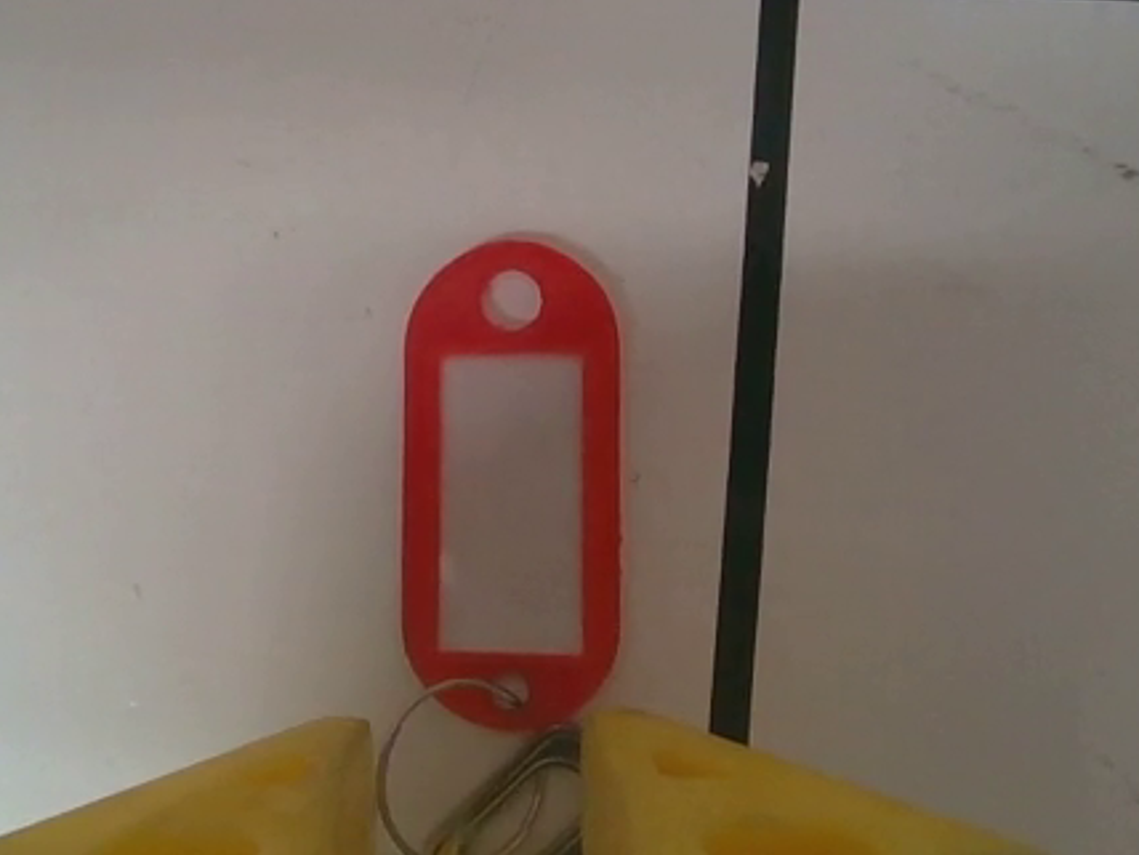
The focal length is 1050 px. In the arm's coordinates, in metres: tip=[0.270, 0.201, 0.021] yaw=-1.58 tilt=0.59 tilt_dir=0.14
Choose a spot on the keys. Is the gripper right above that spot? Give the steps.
Keys: at (512, 486)
Going straight down, the gripper lands at: (489, 740)
Gap right in the picture ~ 0.003 m
Gap up in the picture ~ 0.025 m
Picture right, in the arm's axes = (cos(yaw), sin(yaw)) = (cos(-1.58), sin(-1.58)) = (-0.009, -1.000)
Picture up, in the arm's axes = (-sin(yaw), cos(yaw)) = (1.000, -0.009)
Move = gap right * picture right + gap up * picture up = 0.003 * (-0.009, -1.000) + 0.025 * (1.000, -0.009) = (0.025, -0.003) m
New position = tip + move = (0.270, 0.201) + (0.025, -0.003) = (0.295, 0.198) m
Distance to move = sqrt(0.025**2 + (-0.003)**2) = 0.025 m
Lined up (within 0.02 m)? 0.025 >= 0.02, so no
